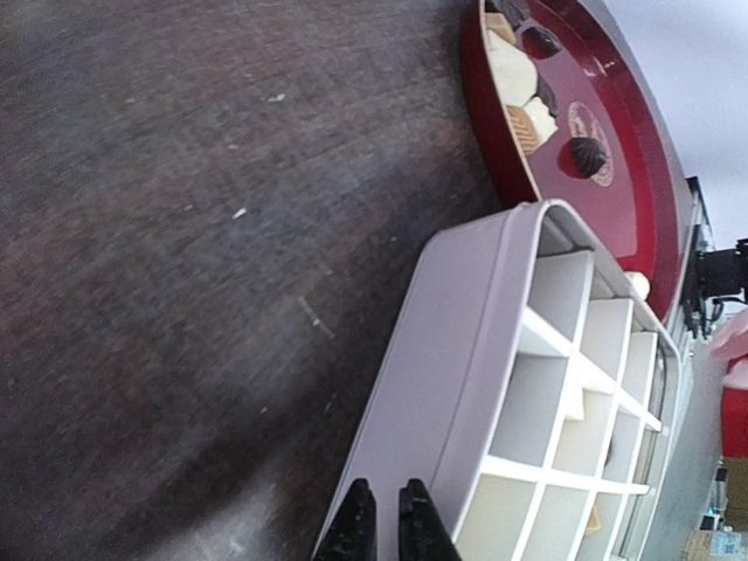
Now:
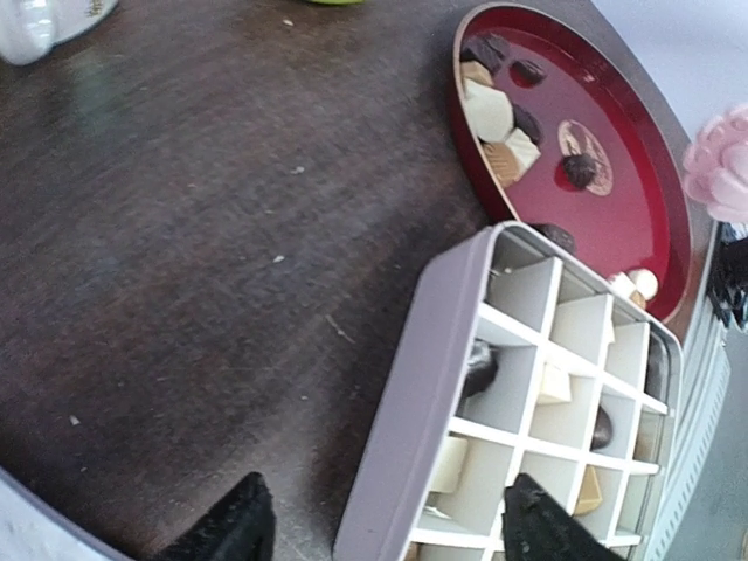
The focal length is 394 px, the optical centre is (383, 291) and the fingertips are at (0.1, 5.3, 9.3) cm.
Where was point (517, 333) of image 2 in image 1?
[547, 340]
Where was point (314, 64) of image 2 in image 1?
out of view
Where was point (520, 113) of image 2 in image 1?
[541, 81]
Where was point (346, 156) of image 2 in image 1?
[341, 90]
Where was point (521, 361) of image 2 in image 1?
[546, 375]
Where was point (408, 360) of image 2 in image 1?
[406, 366]
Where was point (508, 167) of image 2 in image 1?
[528, 137]
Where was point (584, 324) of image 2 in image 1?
[604, 331]
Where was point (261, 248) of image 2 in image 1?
[216, 196]
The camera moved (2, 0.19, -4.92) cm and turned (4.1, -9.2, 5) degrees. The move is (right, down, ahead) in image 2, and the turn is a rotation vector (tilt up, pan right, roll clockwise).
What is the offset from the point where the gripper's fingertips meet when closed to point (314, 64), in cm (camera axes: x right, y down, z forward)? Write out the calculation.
Match in image 1: out of view, so can't triangulate
Depth ~ 20.9 cm
Right of the camera ~ -4.2 cm
Down from the camera ~ -13.7 cm
From the fingertips = (right, down, depth) - fingertips = (-4.2, -13.7, 20.9) - (0.1, 5.3, 9.3) = (-4.3, -19.0, 11.6) cm
If I closed now, would that point be between the fingertips? no
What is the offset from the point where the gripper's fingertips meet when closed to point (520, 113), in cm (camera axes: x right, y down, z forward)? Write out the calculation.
Match in image 1: (541, 81)
Lens distortion: significant, but it mostly cancels in the depth
Corrected for the turn = (541, 81) rotated by (-4.1, 9.2, -5) degrees = (593, 85)
Shift in x = 593 - 520 = 73 px
Pixels from centre = 593 - 383 = 210 px
Depth = (focal length * move right - pixels from centre * move ahead) / shift = (394 * 2 - 210 * (-4.92)) / 73 = (788 - (-1033.2)) / 73 = 1821.2 / 73 = 24.9 cm
Right of the camera ~ 9.7 cm
Down from the camera ~ -12.6 cm
From the fingertips = (right, down, depth) - fingertips = (9.7, -12.6, 24.9) - (0.1, 5.3, 9.3) = (9.6, -17.9, 15.6) cm
If I closed now, would that point be between the fingertips? no
